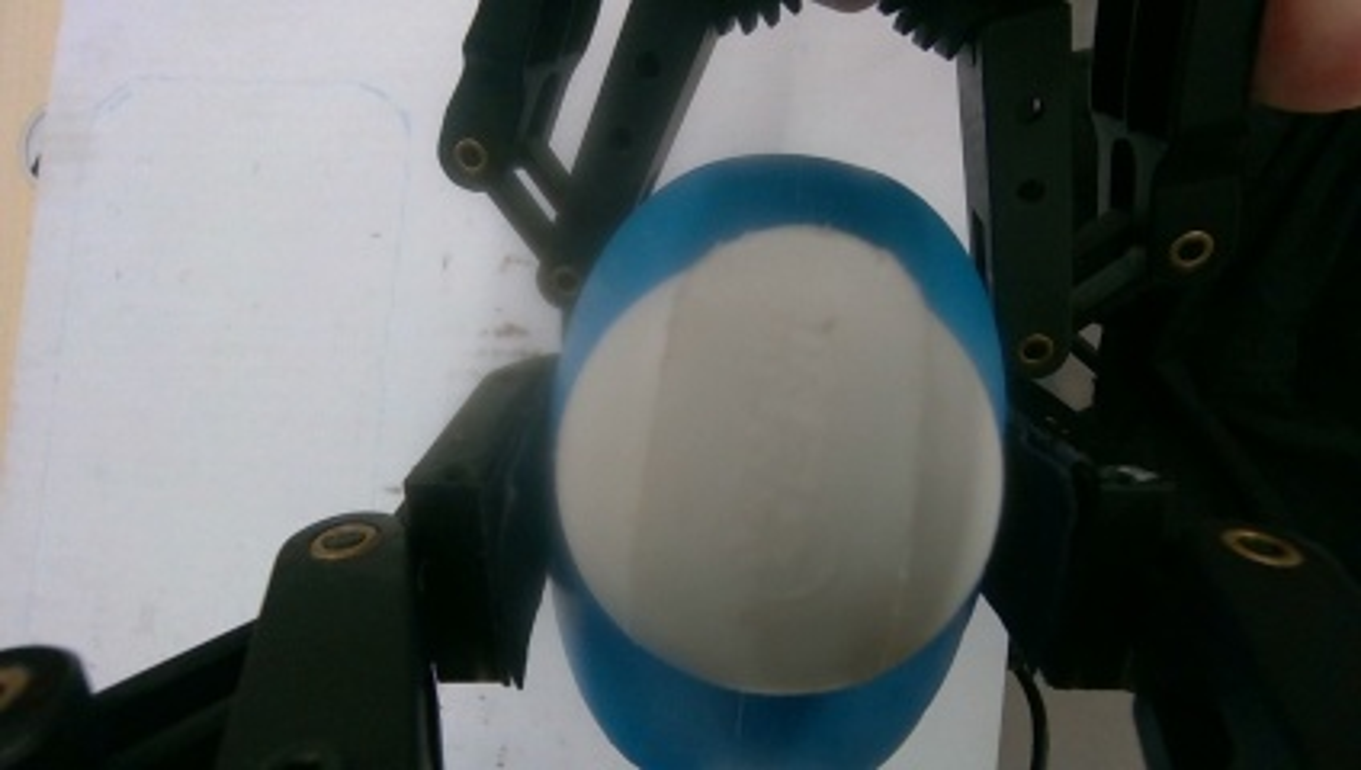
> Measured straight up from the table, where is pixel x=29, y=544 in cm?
0.0
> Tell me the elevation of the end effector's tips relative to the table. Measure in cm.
20.7
